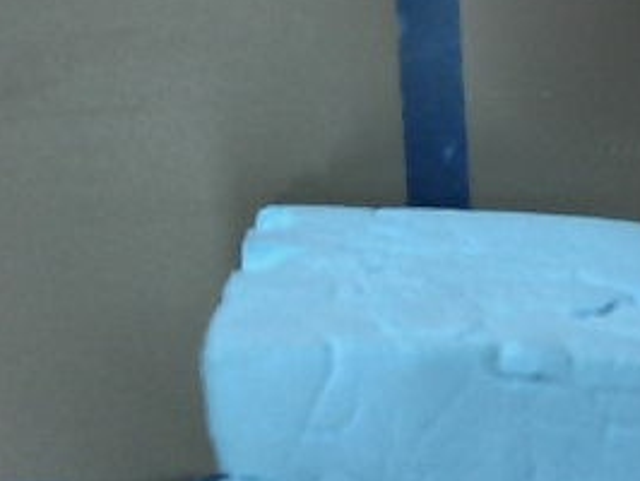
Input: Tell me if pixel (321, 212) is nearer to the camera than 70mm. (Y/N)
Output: N.
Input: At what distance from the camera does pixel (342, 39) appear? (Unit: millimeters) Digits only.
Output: 173
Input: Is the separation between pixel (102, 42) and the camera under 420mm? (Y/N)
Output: Y.
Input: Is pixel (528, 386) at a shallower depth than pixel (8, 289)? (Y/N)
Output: Y.
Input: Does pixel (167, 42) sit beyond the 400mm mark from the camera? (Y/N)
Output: N.
